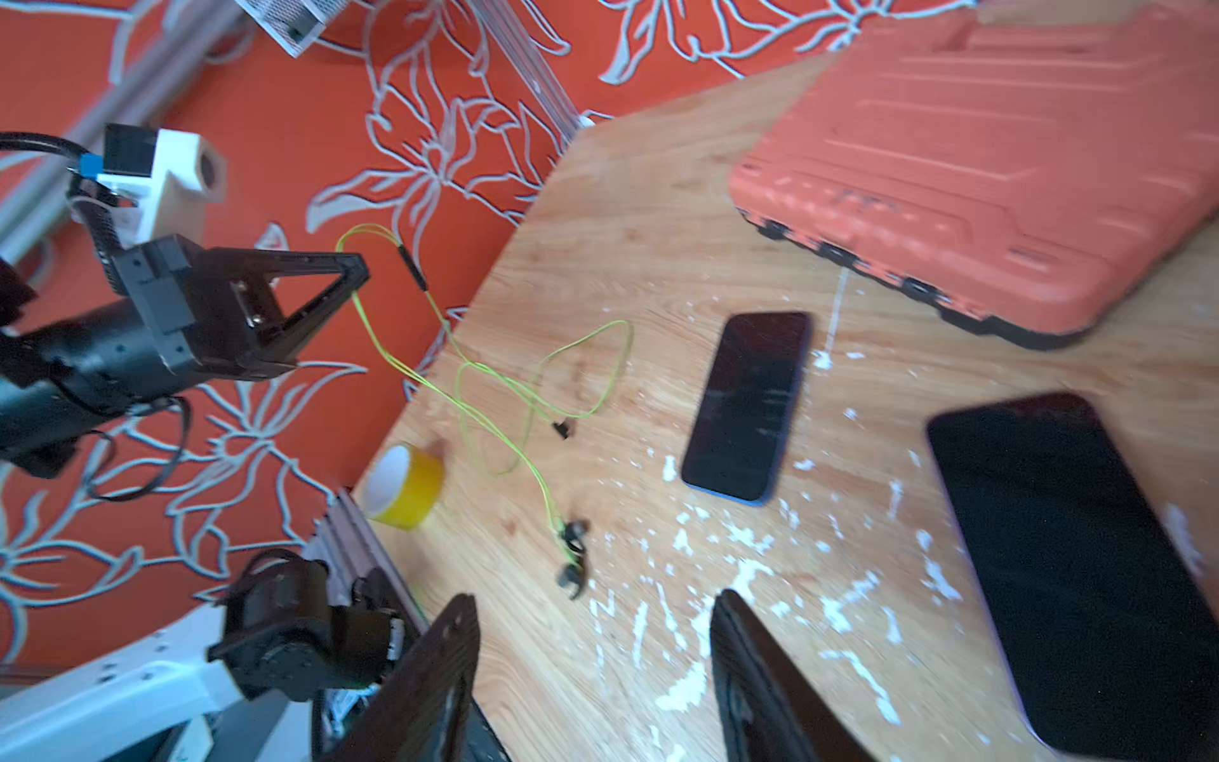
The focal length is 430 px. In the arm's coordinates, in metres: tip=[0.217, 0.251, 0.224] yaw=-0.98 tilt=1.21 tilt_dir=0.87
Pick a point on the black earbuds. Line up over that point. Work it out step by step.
Black earbuds: pixel (572, 554)
Spot straight below the gripper: (826, 684)
Offset right in the picture ≈ -0.177 m
Offset up in the picture ≈ 0.090 m
Picture right, in the arm's axes = (cos(yaw), sin(yaw)) = (cos(-0.98), sin(-0.98)) = (0.557, -0.830)
Picture up, in the arm's axes = (-sin(yaw), cos(yaw)) = (0.830, 0.557)
Move = offset right × picture right + offset up × picture up = -0.177 × (0.557, -0.830) + 0.090 × (0.830, 0.557) = (-0.024, 0.197) m
New position = tip + move = (0.217, 0.251) + (-0.024, 0.197) = (0.193, 0.448) m
Length of the move = √((-0.024)² + 0.197²) = 0.198 m
Lined up before the move (within 0.02 m)? 0.198 ≥ 0.02, so no
